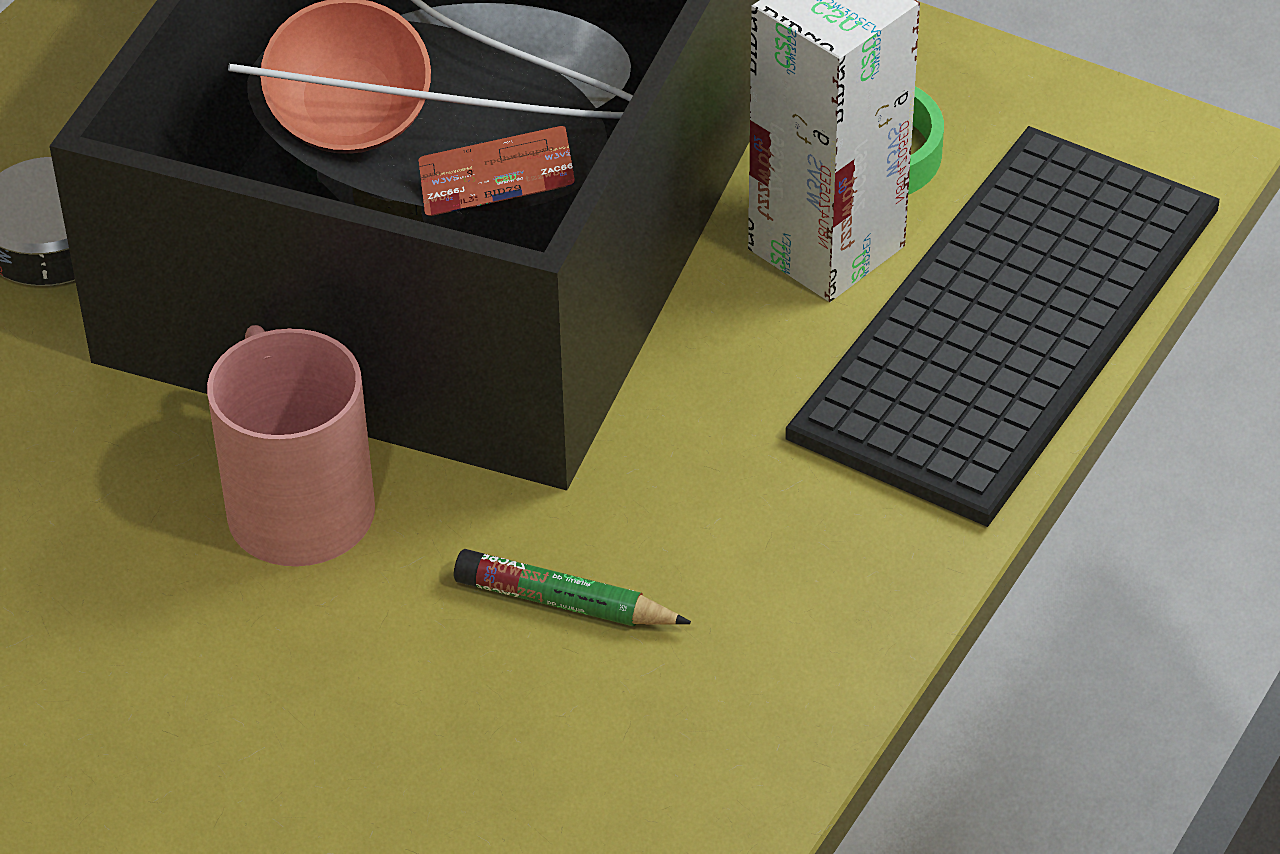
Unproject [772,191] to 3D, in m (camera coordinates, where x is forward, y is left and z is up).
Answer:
(1.938, -0.078, 0.139)

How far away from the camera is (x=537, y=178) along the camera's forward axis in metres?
1.851

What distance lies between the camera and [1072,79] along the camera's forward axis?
82.46 inches

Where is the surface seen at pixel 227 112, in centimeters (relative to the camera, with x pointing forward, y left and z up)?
(200.0, 25.1, 19.1)

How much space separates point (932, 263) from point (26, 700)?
0.591 metres

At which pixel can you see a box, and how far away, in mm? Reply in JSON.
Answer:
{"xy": [830, 136], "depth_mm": 1866}

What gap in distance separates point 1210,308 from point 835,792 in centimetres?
143.4

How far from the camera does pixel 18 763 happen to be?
1.730m

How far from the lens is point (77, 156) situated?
1807 millimetres

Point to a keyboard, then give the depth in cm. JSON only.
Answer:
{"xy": [1003, 325], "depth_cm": 191.9}

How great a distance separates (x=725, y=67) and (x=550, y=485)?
0.932ft

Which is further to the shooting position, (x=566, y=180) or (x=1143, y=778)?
(x=1143, y=778)

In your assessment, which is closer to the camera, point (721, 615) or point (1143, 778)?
point (721, 615)

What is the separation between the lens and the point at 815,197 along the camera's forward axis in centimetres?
190.9

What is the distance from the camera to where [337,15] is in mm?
1913

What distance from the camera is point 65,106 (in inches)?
82.28

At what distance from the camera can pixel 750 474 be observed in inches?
73.39

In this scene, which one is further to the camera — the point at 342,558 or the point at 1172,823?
the point at 1172,823

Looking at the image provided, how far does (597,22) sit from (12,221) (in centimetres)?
41.1
